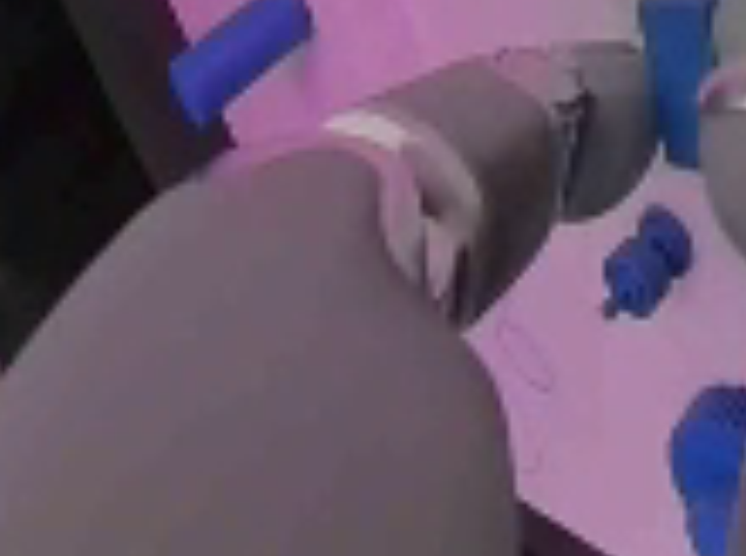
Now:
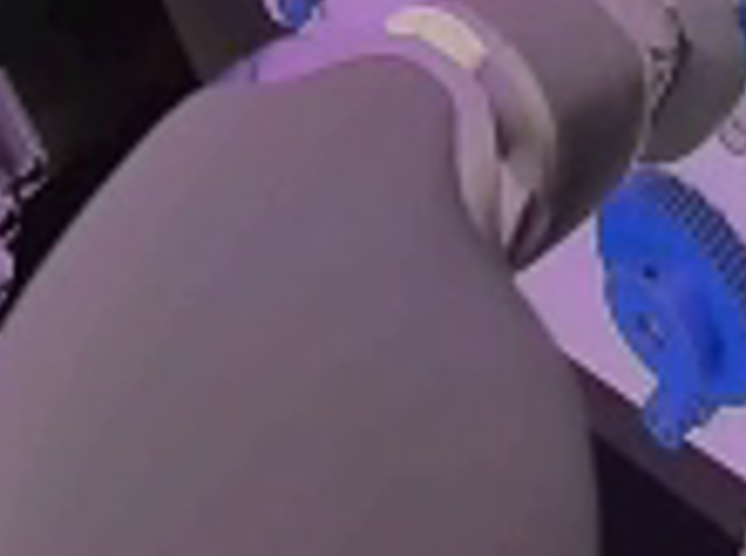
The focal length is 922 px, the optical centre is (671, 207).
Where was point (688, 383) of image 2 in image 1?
out of view
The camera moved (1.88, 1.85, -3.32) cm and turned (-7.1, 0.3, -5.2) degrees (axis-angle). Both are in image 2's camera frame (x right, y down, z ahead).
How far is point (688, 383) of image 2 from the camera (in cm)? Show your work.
Same point in image 1: out of view, so can't triangulate
Depth ≈ 25.7 cm
